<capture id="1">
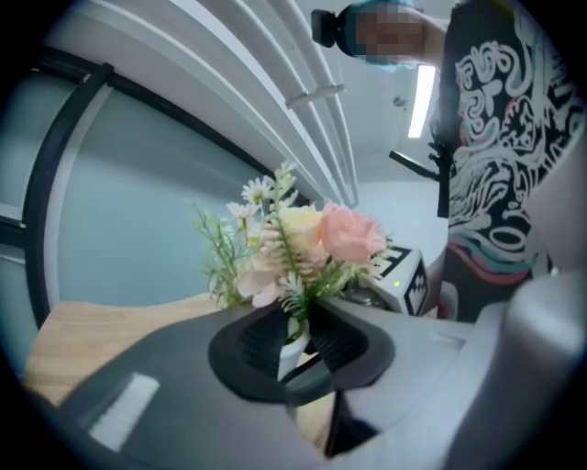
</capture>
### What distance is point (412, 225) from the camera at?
About 6.6 feet.

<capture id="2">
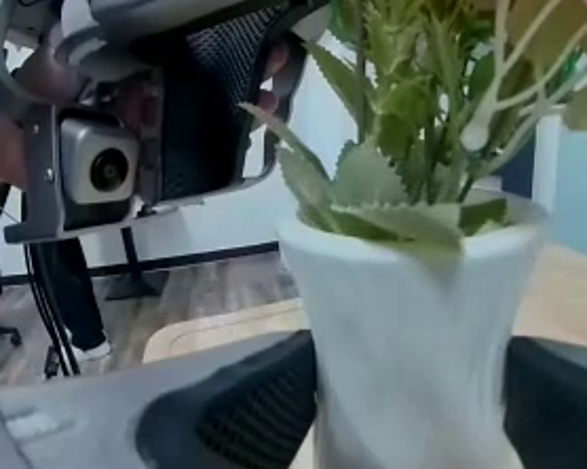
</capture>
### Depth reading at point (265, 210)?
About 9.5 feet.

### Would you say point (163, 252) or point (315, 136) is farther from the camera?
Point (163, 252).

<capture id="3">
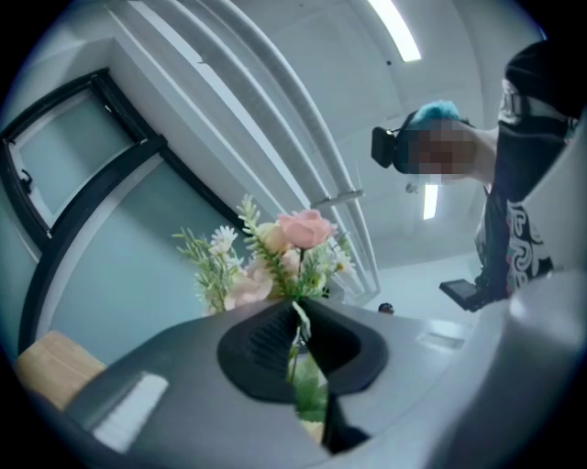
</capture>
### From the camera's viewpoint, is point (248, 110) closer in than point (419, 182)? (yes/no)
Yes.

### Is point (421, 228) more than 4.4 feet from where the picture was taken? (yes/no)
Yes.

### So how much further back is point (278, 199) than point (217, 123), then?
About 1.5 feet.

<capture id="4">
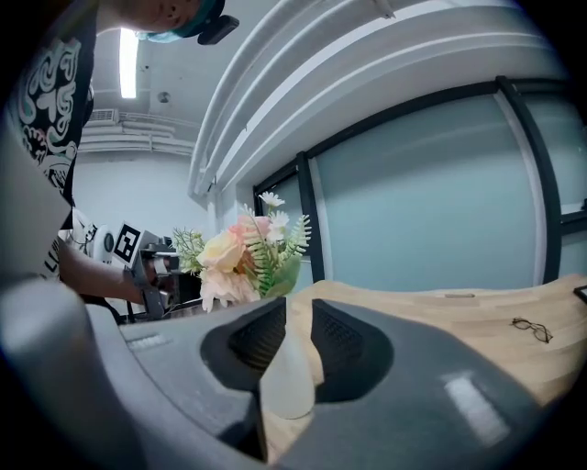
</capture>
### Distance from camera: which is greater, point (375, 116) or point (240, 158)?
Point (240, 158).

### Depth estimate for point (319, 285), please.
About 2.6 feet.

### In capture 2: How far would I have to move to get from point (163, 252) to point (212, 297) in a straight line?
About 2.4 feet.

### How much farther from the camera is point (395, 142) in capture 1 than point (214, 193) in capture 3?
2.9 feet.

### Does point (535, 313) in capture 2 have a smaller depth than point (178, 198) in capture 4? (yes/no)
Yes.

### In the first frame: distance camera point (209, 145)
About 2.7 feet.

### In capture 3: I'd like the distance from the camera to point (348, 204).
About 3.4 feet.

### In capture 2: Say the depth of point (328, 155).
About 6.6 feet.

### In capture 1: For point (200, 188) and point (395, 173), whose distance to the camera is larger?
Point (395, 173).

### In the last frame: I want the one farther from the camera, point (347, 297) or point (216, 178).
Point (216, 178).

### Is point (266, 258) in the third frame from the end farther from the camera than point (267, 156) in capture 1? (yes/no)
Yes.

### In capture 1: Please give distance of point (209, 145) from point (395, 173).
About 10.1 feet.

